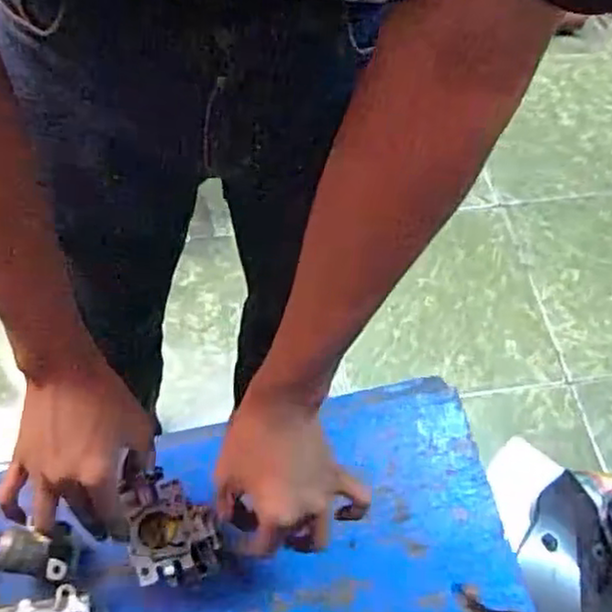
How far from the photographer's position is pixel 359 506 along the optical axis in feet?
1.677

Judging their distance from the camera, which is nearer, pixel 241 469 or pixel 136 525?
pixel 241 469

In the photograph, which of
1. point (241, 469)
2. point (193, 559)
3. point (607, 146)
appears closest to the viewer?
point (241, 469)

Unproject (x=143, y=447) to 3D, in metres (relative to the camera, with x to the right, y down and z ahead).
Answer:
(-0.125, 0.110, 0.521)

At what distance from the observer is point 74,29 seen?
1.477ft

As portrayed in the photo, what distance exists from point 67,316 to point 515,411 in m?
0.912

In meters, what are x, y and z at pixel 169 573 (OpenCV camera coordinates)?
(-0.111, 0.218, 0.543)

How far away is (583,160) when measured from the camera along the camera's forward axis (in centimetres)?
155.3

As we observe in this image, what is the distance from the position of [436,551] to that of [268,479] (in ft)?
0.699

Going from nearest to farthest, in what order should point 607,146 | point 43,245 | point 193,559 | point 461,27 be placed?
point 461,27, point 43,245, point 193,559, point 607,146

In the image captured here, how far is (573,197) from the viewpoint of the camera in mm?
1505

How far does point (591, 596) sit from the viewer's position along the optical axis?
86.0cm

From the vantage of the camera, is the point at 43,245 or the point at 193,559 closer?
the point at 43,245

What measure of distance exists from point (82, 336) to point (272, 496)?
0.579 feet

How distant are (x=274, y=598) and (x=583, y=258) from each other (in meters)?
1.056

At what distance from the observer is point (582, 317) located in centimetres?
134.1

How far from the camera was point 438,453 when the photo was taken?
0.657 m

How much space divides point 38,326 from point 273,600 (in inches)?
12.34

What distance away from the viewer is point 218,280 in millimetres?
1273

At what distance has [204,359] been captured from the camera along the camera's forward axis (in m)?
1.215

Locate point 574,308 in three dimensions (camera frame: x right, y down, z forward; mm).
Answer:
(501, 11, 1337)

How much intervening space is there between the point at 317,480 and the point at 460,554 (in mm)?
200

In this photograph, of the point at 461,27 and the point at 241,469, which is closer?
the point at 461,27
